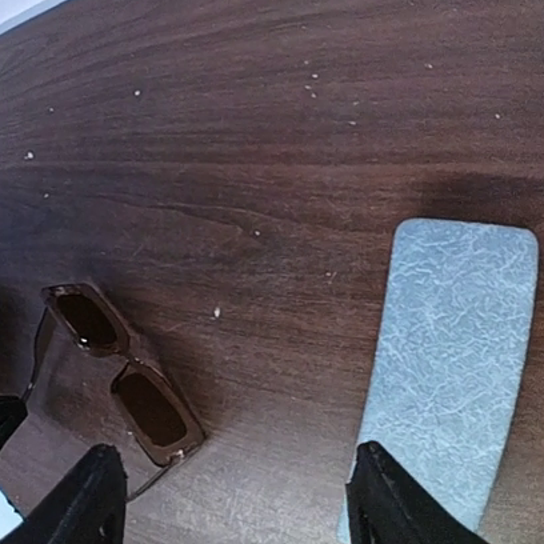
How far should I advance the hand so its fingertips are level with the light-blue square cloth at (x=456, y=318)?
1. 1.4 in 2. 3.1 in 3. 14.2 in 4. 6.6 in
2. 3.1 in
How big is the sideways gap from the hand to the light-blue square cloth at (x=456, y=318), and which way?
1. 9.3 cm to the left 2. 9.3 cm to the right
2. 9.3 cm to the right
